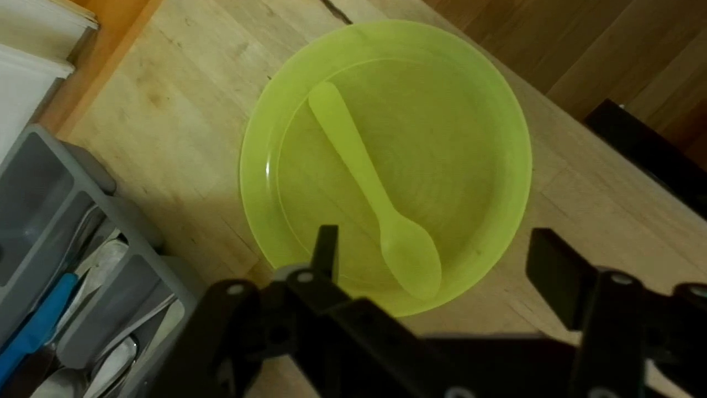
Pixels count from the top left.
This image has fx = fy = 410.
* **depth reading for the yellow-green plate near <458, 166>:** 25.5 centimetres
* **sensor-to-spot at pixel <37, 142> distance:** 30.8 centimetres
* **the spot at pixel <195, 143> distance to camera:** 31.2 centimetres
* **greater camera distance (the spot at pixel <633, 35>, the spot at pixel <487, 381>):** the spot at pixel <633, 35>
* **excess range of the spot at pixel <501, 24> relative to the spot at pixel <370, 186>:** 85.9 centimetres
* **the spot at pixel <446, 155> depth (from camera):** 25.7 centimetres
